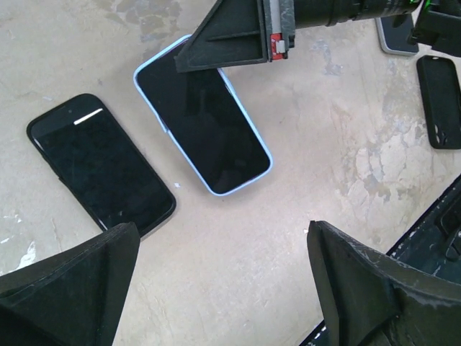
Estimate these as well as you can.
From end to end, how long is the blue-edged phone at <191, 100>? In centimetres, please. 15.1 centimetres
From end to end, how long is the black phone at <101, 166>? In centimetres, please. 15.1 centimetres
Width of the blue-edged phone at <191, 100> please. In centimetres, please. 7.2 centimetres
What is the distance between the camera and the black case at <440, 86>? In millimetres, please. 490 millimetres
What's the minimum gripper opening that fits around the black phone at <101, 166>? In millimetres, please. 74 millimetres
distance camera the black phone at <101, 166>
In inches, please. 12.0 inches
